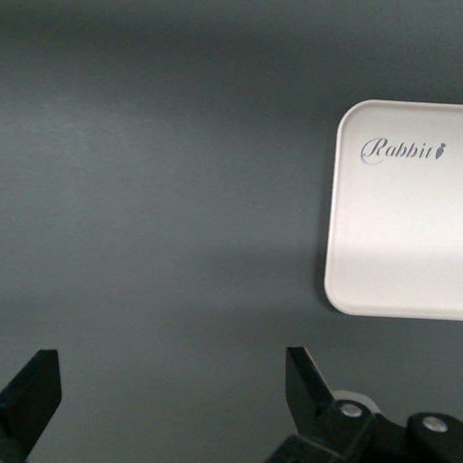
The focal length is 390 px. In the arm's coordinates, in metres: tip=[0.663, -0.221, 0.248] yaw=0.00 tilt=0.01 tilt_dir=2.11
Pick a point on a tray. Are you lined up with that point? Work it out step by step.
Tray: pixel (425, 223)
Going straight down, the gripper lands at: (191, 266)
Error right in the image ~ 0.251 m
Error up in the image ~ 0.040 m
Image right, in the arm's axes = (cos(yaw), sin(yaw)) = (cos(0.00), sin(0.00)) = (1.000, 0.000)
Image up, in the arm's axes = (-sin(yaw), cos(yaw)) = (0.000, 1.000)
Move = error right * image right + error up * image up = 0.251 * (1.000, 0.000) + 0.040 * (0.000, 1.000) = (0.251, 0.040) m
Target = tip + move = (0.663, -0.221) + (0.251, 0.040) = (0.914, -0.181) m
Length of the move = sqrt(0.251**2 + 0.040**2) = 0.254 m
Lined up (within 0.02 m)? 0.254 >= 0.02, so no
